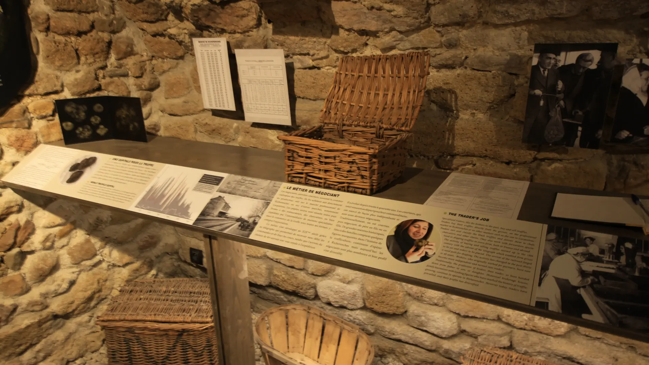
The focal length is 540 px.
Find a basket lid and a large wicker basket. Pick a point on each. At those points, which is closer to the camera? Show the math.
Basket lid: pixel (162, 302), depth ~ 247.2 cm
Large wicker basket: pixel (361, 124), depth ~ 184.8 cm
Compare the depths: 184.8 < 247.2
Closer: large wicker basket
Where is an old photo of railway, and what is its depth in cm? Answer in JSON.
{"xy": [232, 214], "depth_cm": 174.8}
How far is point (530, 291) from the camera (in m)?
1.330
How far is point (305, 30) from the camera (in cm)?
217.1
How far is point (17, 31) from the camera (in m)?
2.147
